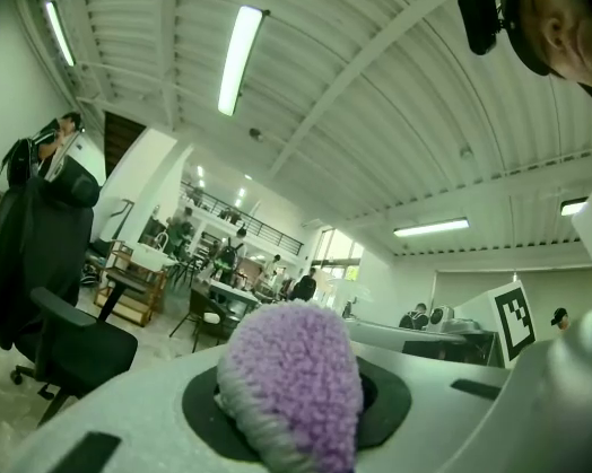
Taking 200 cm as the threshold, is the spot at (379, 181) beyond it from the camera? yep
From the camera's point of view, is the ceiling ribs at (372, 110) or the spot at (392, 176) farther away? spot at (392, 176)
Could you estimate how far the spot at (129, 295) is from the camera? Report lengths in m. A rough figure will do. 1.57
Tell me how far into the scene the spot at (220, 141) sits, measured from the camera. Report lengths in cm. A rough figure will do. 270
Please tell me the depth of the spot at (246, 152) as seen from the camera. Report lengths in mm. 2865
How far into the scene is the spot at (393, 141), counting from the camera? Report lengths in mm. 1750
